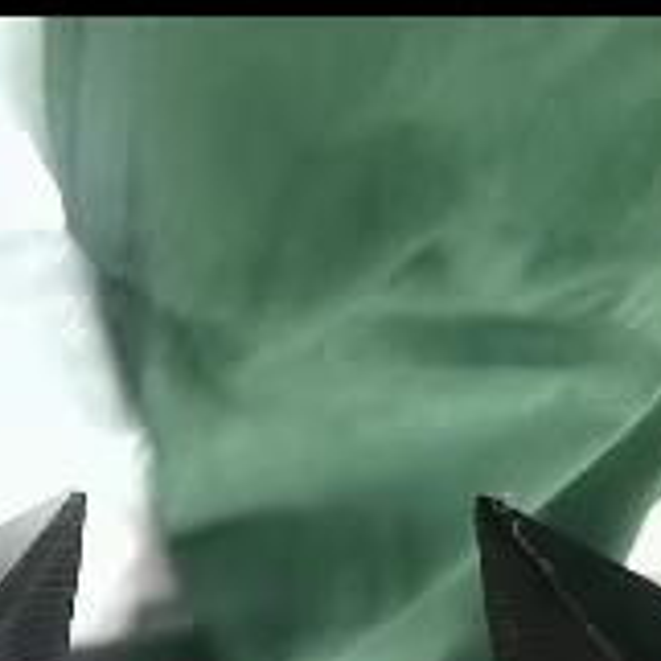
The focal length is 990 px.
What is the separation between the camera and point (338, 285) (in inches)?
7.07

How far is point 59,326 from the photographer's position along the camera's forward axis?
0.157 m

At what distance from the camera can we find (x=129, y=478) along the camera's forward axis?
196 mm

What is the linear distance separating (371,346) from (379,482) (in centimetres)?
5.6

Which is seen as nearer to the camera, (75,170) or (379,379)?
(75,170)

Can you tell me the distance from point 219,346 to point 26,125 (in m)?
0.060

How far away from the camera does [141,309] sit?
162mm

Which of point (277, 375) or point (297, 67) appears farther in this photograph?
point (277, 375)

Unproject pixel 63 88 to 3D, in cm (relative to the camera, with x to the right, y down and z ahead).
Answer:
(-3.4, -3.1, 12.8)

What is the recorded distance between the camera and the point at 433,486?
257mm

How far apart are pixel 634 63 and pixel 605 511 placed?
0.185m

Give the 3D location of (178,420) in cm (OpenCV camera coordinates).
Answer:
(-2.9, 1.7, 18.9)

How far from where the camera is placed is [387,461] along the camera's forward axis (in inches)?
9.32

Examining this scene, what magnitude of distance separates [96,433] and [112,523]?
3.2 centimetres

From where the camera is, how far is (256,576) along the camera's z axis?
25.1 centimetres

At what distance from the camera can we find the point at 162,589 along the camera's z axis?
0.234m

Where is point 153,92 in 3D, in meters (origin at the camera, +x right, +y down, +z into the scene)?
(-0.024, -0.032, 0.133)

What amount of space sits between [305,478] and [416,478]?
0.119ft

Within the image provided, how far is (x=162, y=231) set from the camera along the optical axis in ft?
0.498

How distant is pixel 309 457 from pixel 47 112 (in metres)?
0.111
